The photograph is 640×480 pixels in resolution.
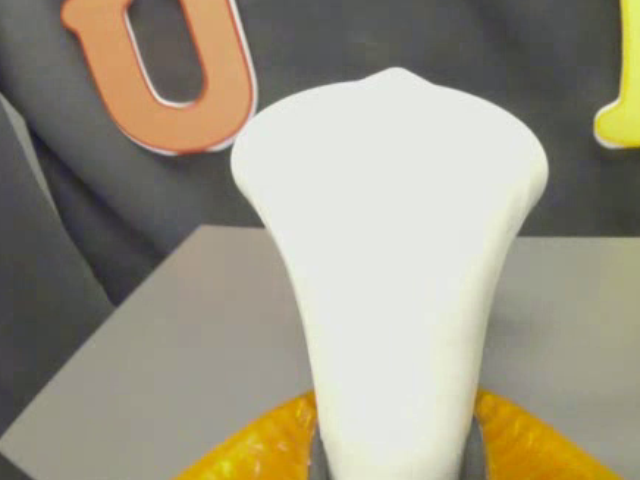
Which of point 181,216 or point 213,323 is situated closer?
point 213,323

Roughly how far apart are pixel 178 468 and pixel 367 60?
41.0cm

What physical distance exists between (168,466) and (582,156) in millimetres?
448

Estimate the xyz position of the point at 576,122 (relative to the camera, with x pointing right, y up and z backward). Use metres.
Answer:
(0.239, 0.126, -0.387)

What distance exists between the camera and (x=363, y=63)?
42.4cm

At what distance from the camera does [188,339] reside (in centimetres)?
28.8

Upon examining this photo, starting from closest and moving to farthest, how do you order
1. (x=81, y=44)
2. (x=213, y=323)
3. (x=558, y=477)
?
(x=558, y=477)
(x=213, y=323)
(x=81, y=44)

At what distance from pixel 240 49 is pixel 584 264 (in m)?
0.40

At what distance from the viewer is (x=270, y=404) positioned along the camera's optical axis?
0.749 feet

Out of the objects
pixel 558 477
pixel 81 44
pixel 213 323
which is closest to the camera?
pixel 558 477

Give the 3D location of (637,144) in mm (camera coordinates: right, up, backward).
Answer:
(301, 101, -369)

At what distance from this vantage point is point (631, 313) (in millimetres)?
214

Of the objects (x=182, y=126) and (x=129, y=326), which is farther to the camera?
(x=182, y=126)

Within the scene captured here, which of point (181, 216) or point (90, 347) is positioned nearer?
point (90, 347)

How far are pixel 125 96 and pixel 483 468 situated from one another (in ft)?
1.95

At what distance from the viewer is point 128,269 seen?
0.70 meters

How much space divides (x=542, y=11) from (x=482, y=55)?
0.07 meters

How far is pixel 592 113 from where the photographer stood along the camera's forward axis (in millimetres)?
376

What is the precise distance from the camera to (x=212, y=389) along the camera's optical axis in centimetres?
24.6

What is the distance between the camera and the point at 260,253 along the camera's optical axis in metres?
0.36

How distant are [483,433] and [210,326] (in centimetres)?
21.7

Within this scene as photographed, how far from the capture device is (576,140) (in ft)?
1.30

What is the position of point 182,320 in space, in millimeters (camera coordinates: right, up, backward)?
(-94, -63, -307)
